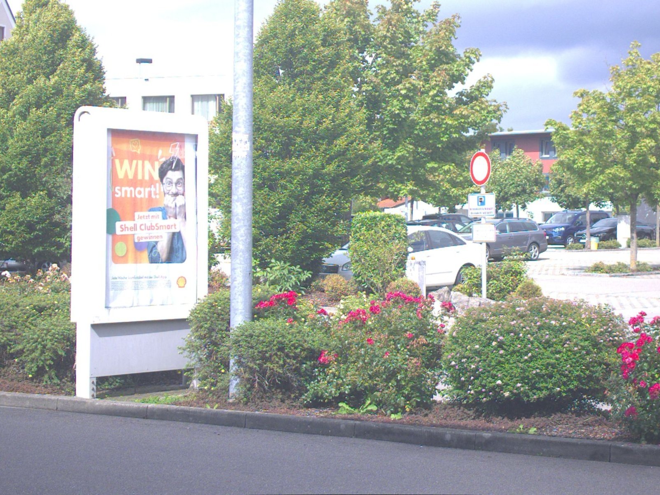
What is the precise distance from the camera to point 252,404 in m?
11.7

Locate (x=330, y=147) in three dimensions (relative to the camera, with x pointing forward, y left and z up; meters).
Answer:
(26.56, 0.00, 1.87)

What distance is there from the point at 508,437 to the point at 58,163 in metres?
23.8

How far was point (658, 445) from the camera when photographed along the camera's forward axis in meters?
9.35

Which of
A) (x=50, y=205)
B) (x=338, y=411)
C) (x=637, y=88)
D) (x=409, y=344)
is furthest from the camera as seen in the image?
(x=637, y=88)

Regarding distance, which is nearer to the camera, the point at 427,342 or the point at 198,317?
the point at 427,342

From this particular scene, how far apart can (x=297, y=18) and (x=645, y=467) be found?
19.0 meters

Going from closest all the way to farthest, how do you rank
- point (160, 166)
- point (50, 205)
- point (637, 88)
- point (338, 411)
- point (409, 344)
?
point (409, 344), point (338, 411), point (160, 166), point (50, 205), point (637, 88)

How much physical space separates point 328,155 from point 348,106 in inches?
47.4

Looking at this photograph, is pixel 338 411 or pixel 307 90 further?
pixel 307 90

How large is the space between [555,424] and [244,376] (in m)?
2.80

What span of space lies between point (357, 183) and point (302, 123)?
177cm

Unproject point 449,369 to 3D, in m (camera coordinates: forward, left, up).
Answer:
(11.17, -0.94, -0.96)

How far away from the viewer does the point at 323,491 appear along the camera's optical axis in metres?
8.36

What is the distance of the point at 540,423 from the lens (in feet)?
33.6

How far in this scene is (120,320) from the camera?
13.2m

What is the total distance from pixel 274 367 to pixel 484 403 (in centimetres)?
200

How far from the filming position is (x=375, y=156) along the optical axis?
1082 inches

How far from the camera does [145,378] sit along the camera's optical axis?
47.7 ft

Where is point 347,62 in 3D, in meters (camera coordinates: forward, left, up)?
(27.44, -0.35, 3.58)

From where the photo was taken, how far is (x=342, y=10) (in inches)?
1243

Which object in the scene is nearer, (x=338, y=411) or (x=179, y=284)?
(x=338, y=411)

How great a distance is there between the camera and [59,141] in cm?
3230
